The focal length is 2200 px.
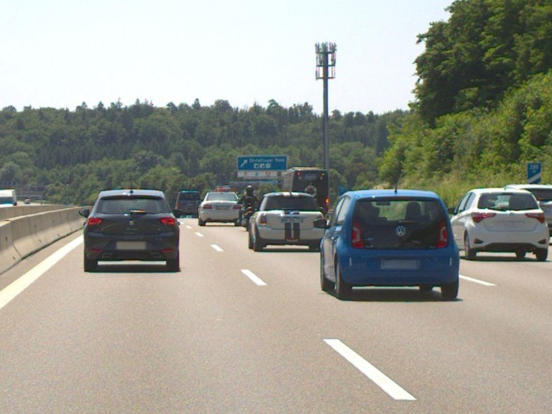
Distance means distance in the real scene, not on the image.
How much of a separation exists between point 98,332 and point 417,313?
4912mm

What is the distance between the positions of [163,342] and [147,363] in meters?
2.22

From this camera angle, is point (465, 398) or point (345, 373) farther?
point (345, 373)

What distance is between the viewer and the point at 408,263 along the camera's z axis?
1086 inches

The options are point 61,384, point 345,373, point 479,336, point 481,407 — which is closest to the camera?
point 481,407

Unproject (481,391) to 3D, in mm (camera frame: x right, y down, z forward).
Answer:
(1502, 1340, 16165)

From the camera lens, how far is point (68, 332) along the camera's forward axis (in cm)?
2214

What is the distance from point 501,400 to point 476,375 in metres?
1.96

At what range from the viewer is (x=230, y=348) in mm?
19976

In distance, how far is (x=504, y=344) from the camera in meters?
20.7

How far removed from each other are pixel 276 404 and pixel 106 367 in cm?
313

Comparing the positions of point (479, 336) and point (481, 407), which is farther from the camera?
point (479, 336)

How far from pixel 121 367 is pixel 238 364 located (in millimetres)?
1056

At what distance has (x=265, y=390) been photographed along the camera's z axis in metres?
16.0

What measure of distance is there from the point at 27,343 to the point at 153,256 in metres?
16.8

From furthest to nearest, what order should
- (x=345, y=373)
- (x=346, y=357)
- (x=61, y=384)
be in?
(x=346, y=357) → (x=345, y=373) → (x=61, y=384)

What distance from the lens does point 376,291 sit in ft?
91.5

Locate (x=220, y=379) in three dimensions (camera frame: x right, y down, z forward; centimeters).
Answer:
(-42, 132, 1686)

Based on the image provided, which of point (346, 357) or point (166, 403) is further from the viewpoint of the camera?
point (346, 357)

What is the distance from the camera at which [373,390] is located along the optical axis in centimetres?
1600

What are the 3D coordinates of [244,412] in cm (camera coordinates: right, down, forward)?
(-21, 136, 1469)

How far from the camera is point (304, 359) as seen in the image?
18.8 metres

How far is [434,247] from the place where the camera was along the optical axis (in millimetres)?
27649
